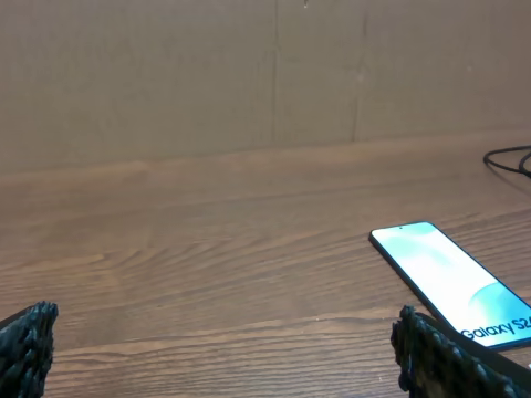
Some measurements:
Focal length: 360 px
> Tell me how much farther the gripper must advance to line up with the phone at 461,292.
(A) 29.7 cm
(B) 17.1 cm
(B) 17.1 cm
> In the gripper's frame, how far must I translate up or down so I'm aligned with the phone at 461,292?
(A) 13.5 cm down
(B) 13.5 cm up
(A) 13.5 cm down
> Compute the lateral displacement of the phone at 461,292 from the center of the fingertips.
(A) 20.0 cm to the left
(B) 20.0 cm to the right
(B) 20.0 cm to the right
